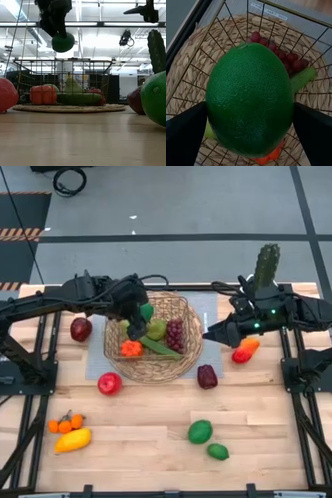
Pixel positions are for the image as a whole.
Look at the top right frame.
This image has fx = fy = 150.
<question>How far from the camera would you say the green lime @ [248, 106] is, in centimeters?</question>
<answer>Its depth is about 8.6 centimeters.</answer>
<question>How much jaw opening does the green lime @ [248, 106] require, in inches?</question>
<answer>About 2.4 inches across.</answer>
